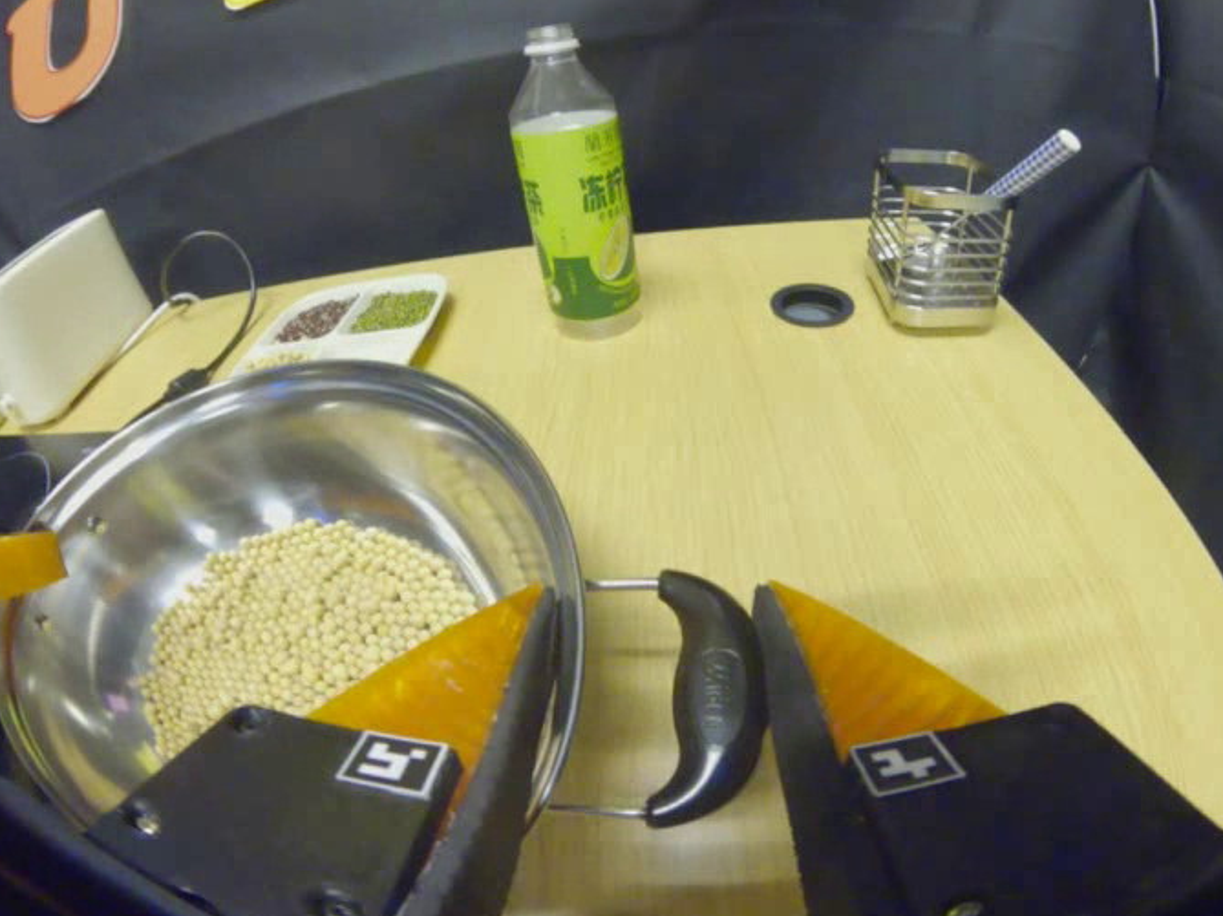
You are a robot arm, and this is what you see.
What does the green bottle located at column 565, row 117 measure across?
a. 2.3 inches b. 0.6 inches c. 0.3 inches d. 1.2 inches
a
What's the depth of the green bottle located at column 565, row 117 in this frame?
a. 25.1 inches b. 11.4 inches
b
Compute the depth of the metal holder located at column 940, row 227 in camera coordinates.
a. 11.9 inches b. 4.1 inches c. 7.0 inches d. 20.3 inches
a
